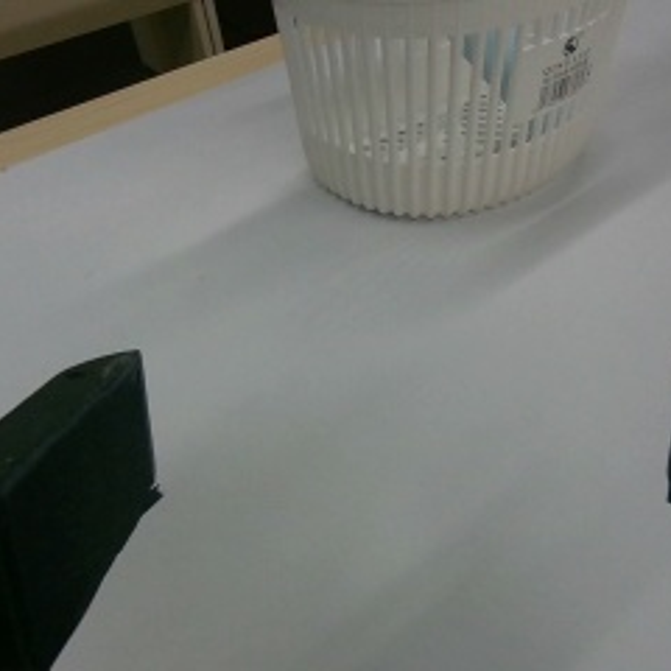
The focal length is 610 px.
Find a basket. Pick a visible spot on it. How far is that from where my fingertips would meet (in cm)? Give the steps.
Where the fingertips would meet: at (418, 370), depth ≈ 11.2 cm
Basket: at (448, 107), depth ≈ 24.4 cm
Ahead = object depth − fingertip depth = 24.4 − 11.2 = 13.2 cm
Right of the fingertips ≈ 2.5 cm
Down from the fingertips ≈ -9.8 cm
Straight-line distance = √(ahead² + right² + down²) = √(13.2² + 2.5² + (-9.8)²) = 16.6 cm
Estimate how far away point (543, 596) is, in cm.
16.3
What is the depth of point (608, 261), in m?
0.259
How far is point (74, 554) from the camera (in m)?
0.074
